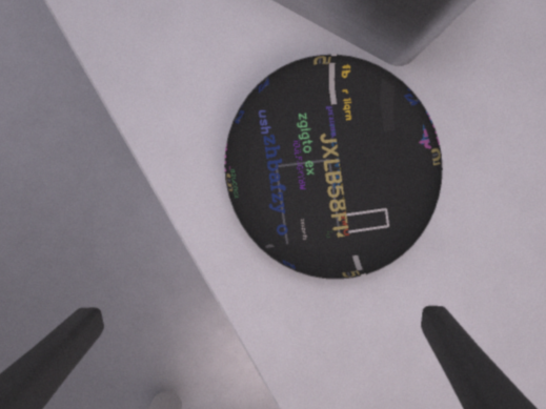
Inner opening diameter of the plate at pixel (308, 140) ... 7.1 inches
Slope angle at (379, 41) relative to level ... 90 degrees
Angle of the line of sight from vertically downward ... 7 degrees
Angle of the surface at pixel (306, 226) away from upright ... 90 degrees
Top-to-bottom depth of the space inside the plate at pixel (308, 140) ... 0.7 inches
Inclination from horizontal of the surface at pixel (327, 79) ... 28 degrees
